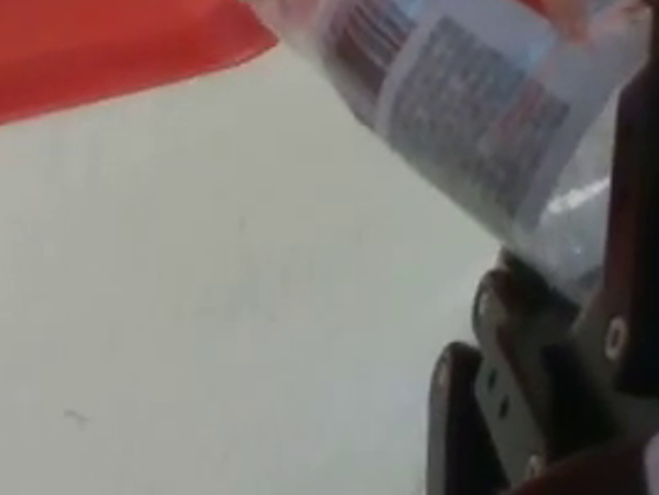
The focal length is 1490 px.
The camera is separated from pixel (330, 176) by fifty-five centimetres.
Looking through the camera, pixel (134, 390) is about fifty-five centimetres away.
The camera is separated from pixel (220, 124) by forty-eight centimetres.
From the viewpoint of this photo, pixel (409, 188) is fifty-nine centimetres away.
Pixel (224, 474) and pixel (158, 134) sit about twenty-one centimetres from each other.
